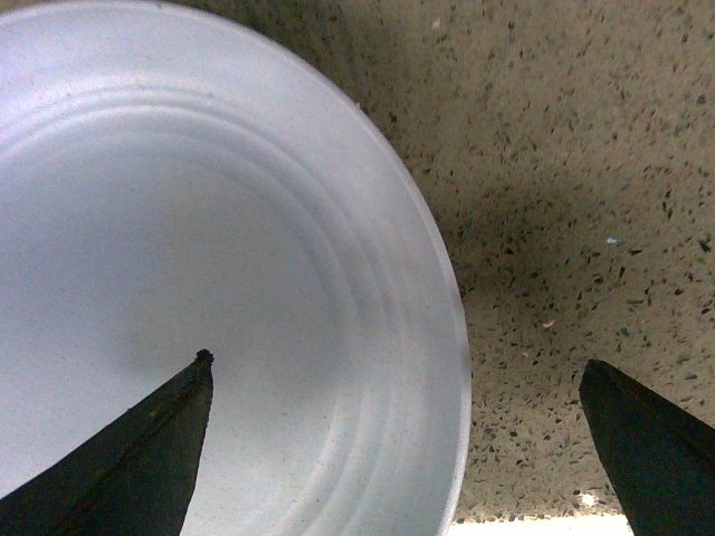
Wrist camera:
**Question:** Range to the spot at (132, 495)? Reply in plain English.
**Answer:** The distance from the camera to the spot at (132, 495) is 2.8 inches.

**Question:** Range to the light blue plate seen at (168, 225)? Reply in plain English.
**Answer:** The distance from the camera to the light blue plate seen at (168, 225) is 5.7 inches.

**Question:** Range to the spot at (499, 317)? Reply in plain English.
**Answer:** The distance from the camera to the spot at (499, 317) is 5.7 inches.

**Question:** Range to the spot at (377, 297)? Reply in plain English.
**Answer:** The distance from the camera to the spot at (377, 297) is 5.3 inches.

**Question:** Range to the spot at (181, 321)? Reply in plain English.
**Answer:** The distance from the camera to the spot at (181, 321) is 5.6 inches.

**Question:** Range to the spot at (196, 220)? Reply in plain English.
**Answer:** The distance from the camera to the spot at (196, 220) is 5.7 inches.

